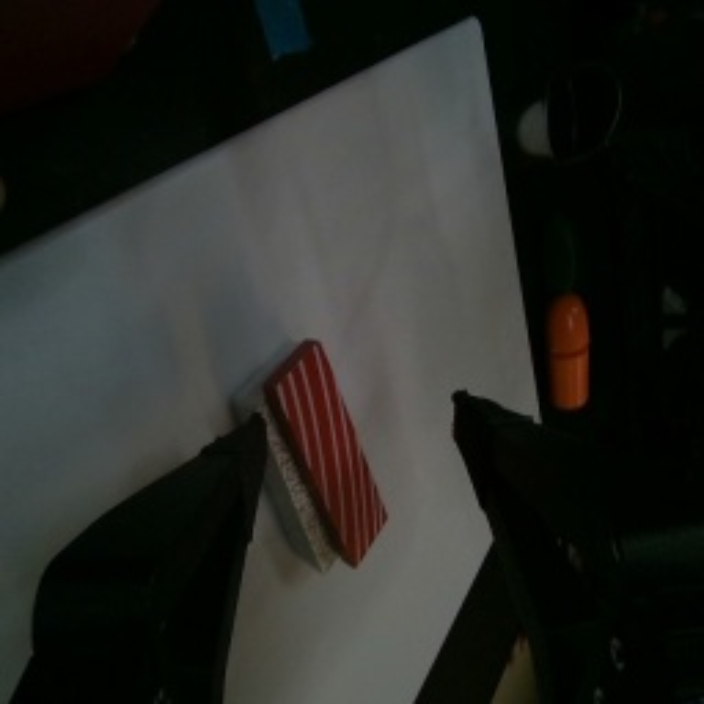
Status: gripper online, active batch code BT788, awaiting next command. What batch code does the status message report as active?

BT788

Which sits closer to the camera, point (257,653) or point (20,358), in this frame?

Point (20,358).

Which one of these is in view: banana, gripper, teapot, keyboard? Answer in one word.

Gripper

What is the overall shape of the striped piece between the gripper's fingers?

A slanted rectangular block

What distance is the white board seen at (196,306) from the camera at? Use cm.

About 17.0 cm.

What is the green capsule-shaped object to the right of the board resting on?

The capsule-shaped object to the right of the board is orange, not green, and it rests on a dark surface.

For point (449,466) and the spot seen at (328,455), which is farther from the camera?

Point (449,466).

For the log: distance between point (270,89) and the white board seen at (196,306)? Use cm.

About 8.0 cm.

